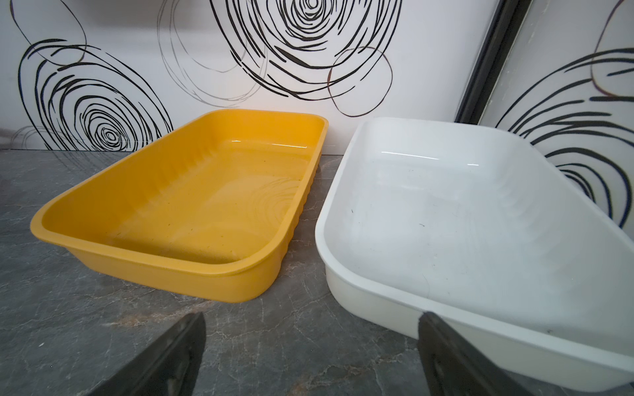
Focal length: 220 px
Is the target, the yellow bin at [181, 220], left or right of where the fingers are? Left.
After going 30 centimetres forward, am I still short of the yellow bin? Nope.
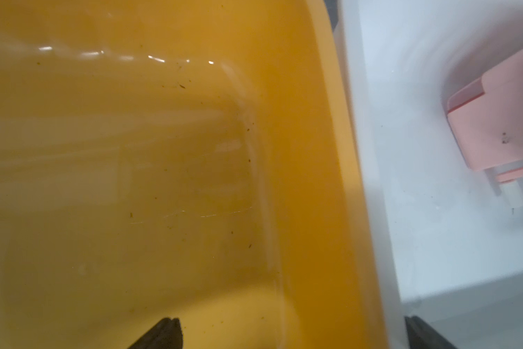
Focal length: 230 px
Is the target, the yellow bin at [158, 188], left or right of where the fingers are? Left.
After going 2 centimetres forward, am I still short of the yellow bin? Yep.
